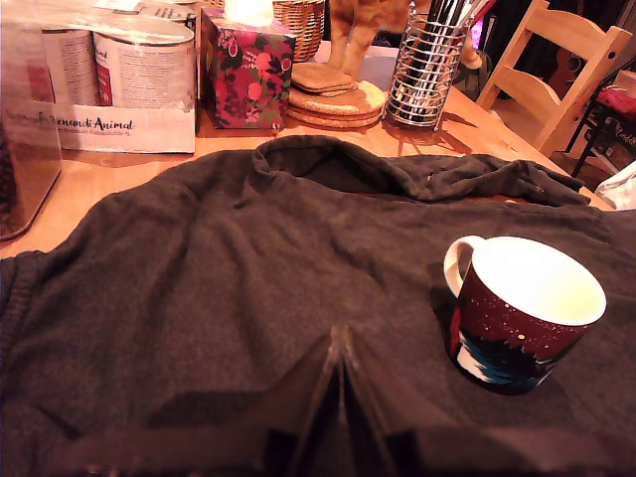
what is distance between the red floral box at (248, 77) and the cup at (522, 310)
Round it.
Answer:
42 centimetres
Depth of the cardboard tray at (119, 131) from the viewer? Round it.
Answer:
48 centimetres
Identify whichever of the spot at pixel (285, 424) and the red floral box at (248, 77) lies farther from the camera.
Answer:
the red floral box at (248, 77)
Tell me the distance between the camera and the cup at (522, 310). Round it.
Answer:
26 centimetres
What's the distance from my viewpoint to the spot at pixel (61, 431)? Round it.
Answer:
23 centimetres
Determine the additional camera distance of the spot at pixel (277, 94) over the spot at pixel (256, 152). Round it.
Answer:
12 centimetres
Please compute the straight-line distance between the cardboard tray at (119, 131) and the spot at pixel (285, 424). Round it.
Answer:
48 centimetres
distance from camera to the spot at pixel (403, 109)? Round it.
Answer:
66 centimetres
